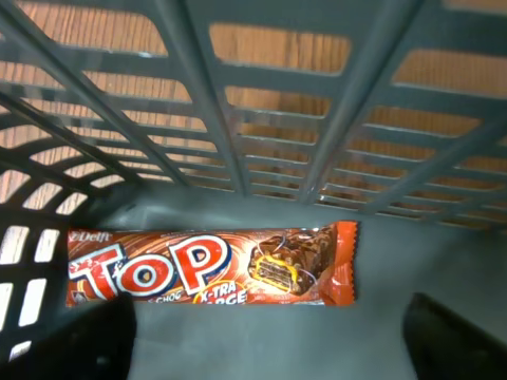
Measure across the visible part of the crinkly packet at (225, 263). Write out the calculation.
Physical size ≈ 16.9 cm
Endpoints: (69, 263), (352, 263)
Size in the image = 352 - 69 = 283 px
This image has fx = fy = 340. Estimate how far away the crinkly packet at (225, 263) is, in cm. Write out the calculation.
Distance from the camera = focal length · physical size / size in the image = 340 · 16.9 / 283 = 20.3 cm
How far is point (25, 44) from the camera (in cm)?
8.0
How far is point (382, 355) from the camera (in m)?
0.21
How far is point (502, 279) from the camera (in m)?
0.21
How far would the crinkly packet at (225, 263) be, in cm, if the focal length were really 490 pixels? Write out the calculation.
Distance from the camera = focal length · physical size / size in the image = 490 · 16.9 / 283 = 29.3 cm
